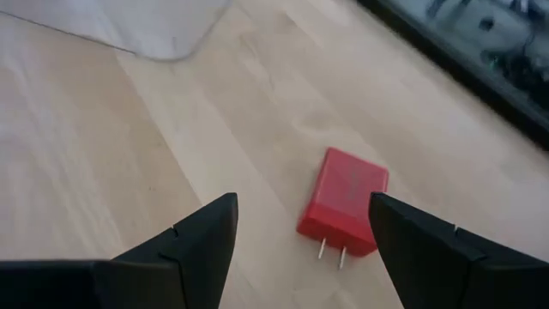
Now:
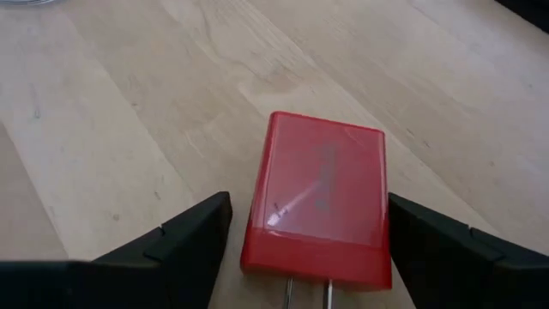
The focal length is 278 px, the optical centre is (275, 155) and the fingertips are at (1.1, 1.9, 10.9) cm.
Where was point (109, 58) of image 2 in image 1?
[215, 99]
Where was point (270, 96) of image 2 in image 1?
[309, 128]
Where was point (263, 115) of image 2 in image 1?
[306, 140]
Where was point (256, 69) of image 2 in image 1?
[301, 111]
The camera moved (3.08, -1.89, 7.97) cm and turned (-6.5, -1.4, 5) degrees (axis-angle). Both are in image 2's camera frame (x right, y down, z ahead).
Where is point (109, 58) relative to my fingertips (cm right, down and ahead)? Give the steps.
Same point in image 1: (215, 99)
Lens distortion: small
Without the rotation = (215, 99) rotated by (6.5, 1.4, -5) degrees = (214, 71)
Shift in x = 214 - 109 = 105 px
Pixels from centre = 214 - 275 = -61 px
Depth = (focal length * move right - pixels from centre * move ahead) / shift = (278 * 3.08 - (-61) * 7.97) / 105 = (856.24 - (-486.17)) / 105 = 1342.41 / 105 = 12.8 cm
Right of the camera ~ -7.8 cm
Down from the camera ~ -4.5 cm
Offset = (right, down, depth) - fingertips = (-7.8, -4.5, 12.8) - (1.1, 1.9, 10.9) = (-8.9, -6.4, 1.9) cm
Would closing now pinch that exact spot? no
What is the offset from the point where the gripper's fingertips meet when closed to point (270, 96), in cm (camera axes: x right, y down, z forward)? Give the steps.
Same point in image 1: (309, 128)
Lens distortion: small
Without the rotation = (309, 128) rotated by (6.5, 1.4, -5) degrees = (313, 92)
Shift in x = 313 - 270 = 43 px
Pixels from centre = 313 - 275 = 38 px
Depth = (focal length * move right - pixels from centre * move ahead) / shift = (278 * 3.08 - 38 * 7.97) / 43 = (856.24 - 302.86) / 43 = 553.38 / 43 = 12.9 cm
Right of the camera = (x - centre x) * depth / focal length = (270 - 275) * 12.9 / 278 = -0.2 cm
Down from the camera = (y - centre y) * depth / focal length = (96 - 155) * 12.9 / 278 = -2.7 cm
Offset = (right, down, depth) - fingertips = (-0.2, -2.7, 12.9) - (1.1, 1.9, 10.9) = (-1.3, -4.6, 2.0) cm
Would closing now pinch that exact spot? no
